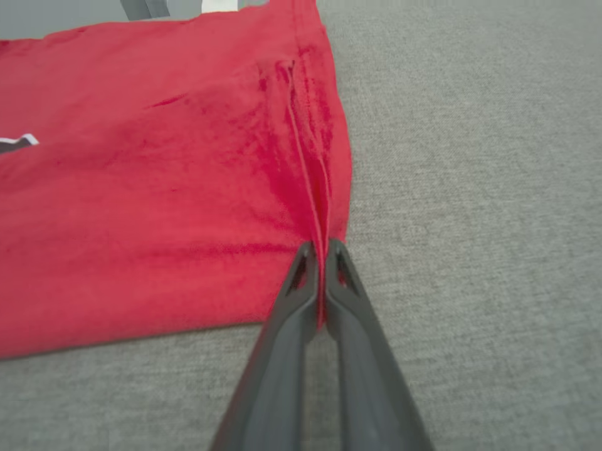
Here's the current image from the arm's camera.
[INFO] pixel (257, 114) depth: 13.6 centimetres.
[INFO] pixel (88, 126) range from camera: 14.1 centimetres.
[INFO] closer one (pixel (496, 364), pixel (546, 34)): Pixel (496, 364).
